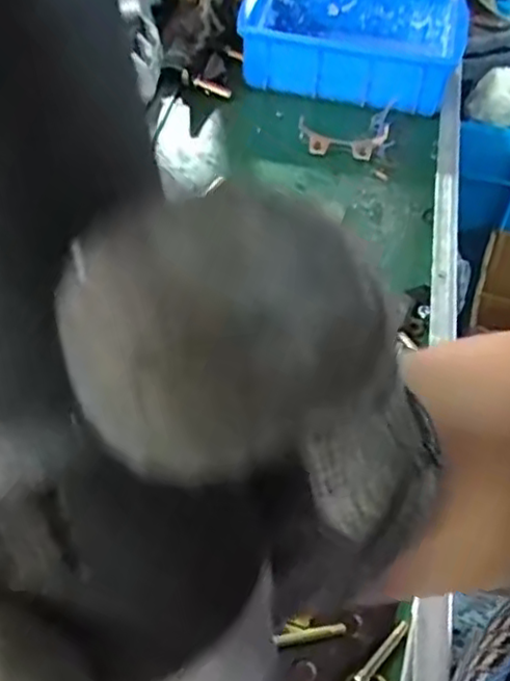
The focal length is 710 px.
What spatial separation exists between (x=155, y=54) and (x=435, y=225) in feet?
0.979

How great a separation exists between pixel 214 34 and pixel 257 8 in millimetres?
50

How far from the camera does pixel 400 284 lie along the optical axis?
1.748ft

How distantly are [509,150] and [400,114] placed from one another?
0.340 meters

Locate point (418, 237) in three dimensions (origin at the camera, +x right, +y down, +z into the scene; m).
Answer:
(0.133, -0.084, 0.585)

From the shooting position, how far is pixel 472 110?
107.3cm

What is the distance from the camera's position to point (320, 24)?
0.773 m

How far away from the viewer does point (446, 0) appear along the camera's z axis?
738 millimetres

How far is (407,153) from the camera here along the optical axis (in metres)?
0.652

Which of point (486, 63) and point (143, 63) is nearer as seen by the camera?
point (143, 63)

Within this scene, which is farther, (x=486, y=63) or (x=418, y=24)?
(x=486, y=63)

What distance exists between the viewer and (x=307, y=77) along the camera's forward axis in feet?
2.297

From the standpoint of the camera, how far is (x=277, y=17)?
775 millimetres

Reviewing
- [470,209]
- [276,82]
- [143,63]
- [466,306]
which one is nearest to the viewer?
[143,63]

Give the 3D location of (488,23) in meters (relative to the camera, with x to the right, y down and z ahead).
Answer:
(0.347, -0.469, 1.078)

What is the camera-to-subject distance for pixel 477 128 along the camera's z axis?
3.082 ft

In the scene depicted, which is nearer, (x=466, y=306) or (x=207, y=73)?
(x=207, y=73)

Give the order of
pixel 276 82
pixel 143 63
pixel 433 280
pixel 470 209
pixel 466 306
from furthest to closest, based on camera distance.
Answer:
pixel 470 209 → pixel 466 306 → pixel 276 82 → pixel 143 63 → pixel 433 280

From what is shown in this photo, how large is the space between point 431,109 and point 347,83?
8.4 centimetres

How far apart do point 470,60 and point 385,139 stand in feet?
1.704

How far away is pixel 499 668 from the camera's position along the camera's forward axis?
183 mm

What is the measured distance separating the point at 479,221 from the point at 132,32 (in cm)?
60.7

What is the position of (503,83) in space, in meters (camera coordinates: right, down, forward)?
(0.353, -0.364, 1.027)
